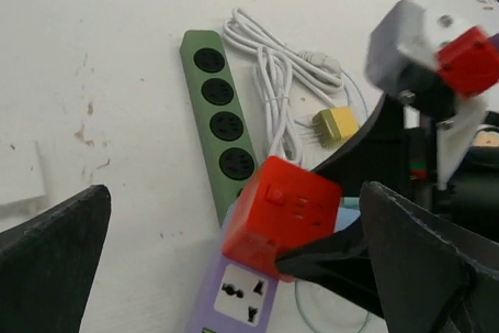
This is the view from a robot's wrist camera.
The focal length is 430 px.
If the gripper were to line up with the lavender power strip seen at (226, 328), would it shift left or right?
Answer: Left
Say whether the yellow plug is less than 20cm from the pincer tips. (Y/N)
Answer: N
